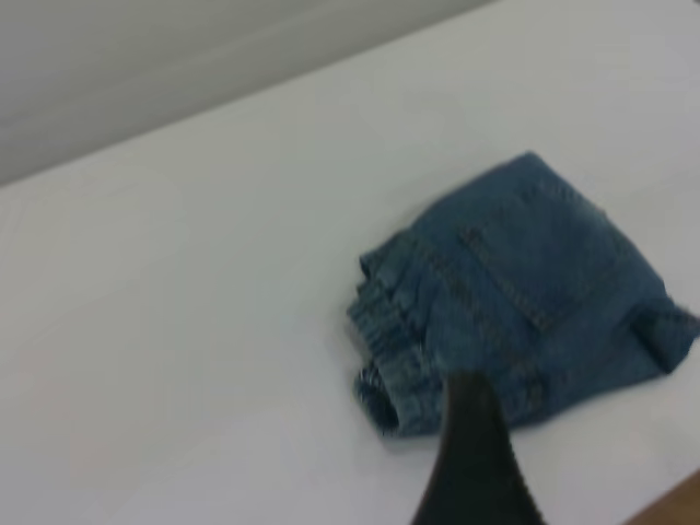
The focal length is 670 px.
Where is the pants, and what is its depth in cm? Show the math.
Location: (524, 284)
Edges: (362, 353), (636, 248)
Apparent size = √((636 - 362)² + (353 - 248)²) = 293 px
True size ≈ 26.4 cm
Distance = focal length × true size / apparent size = 670 × 26.4 / 293 = 60.4 cm
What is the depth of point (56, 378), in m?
0.567
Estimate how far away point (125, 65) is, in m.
0.691
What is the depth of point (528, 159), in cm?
67.5
